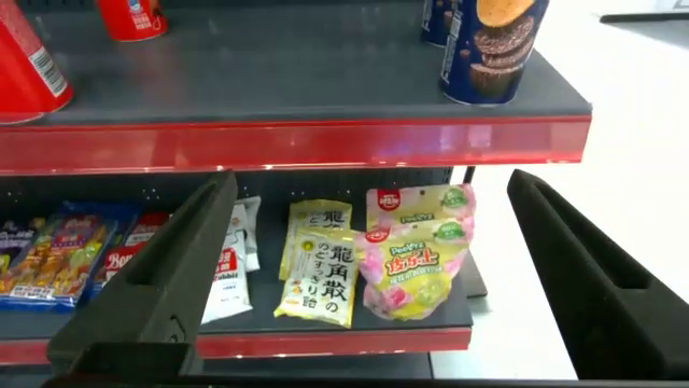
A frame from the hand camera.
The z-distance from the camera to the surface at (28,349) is 591mm.
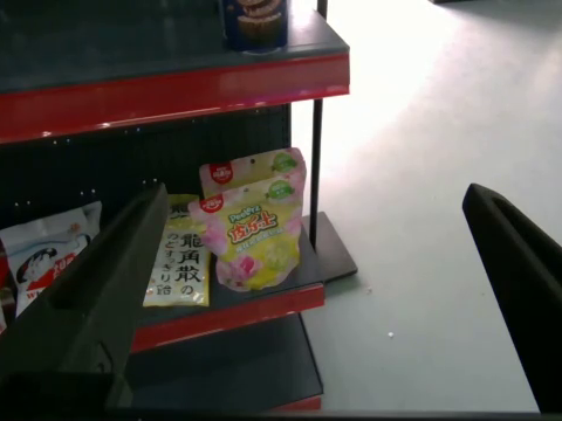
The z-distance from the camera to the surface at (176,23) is 440mm.
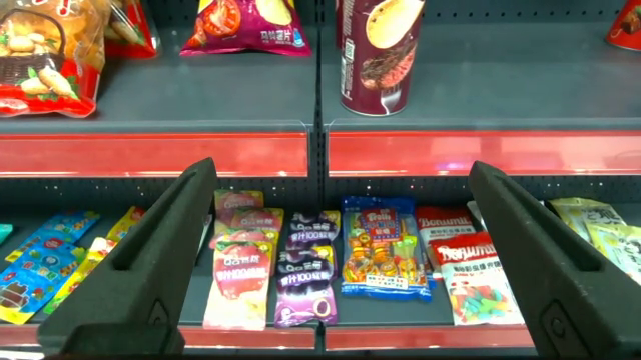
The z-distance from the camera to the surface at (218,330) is 550mm.
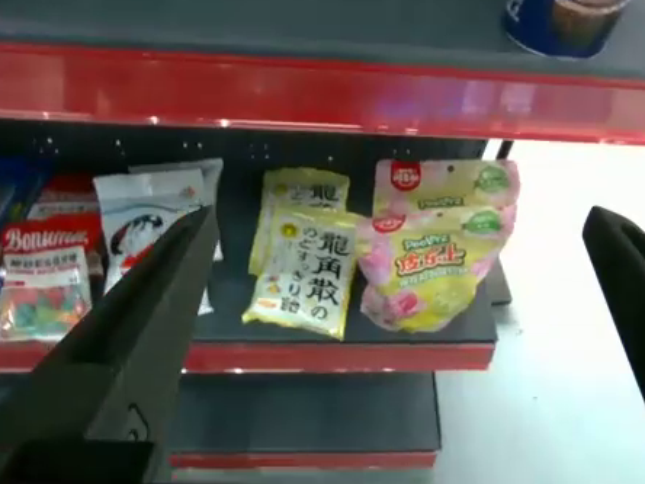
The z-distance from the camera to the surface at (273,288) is 636mm.
